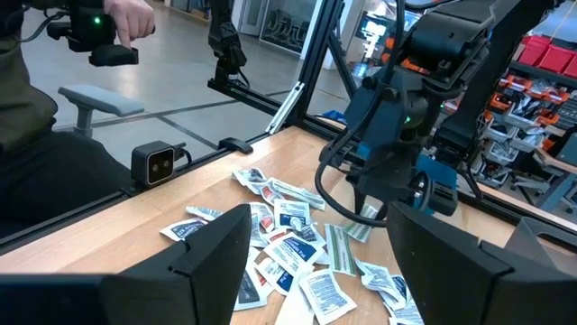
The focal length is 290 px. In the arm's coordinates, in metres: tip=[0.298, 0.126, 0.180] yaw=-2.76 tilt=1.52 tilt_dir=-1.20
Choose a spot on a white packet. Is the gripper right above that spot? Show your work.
White packet: at (291, 251)
Going straight down, the gripper lands: below the picture
Offset right in the picture: about 0.034 m
Offset up in the picture: about 0.176 m
Picture right, in the arm's axes = (cos(yaw), sin(yaw)) = (cos(-2.76), sin(-2.76)) = (-0.928, -0.372)
Picture up, in the arm's axes = (-sin(yaw), cos(yaw)) = (0.372, -0.928)
Move = offset right * picture right + offset up * picture up = 0.034 * (-0.928, -0.372) + 0.176 * (0.372, -0.928) = (0.034, -0.176) m
Target = tip + move = (0.298, 0.126) + (0.034, -0.176) = (0.332, -0.050) m
Length of the move = sqrt(0.034^2 + (-0.176)^2) = 0.179 m
Lined up (within 0.02 m)? 0.179 >= 0.02, so no
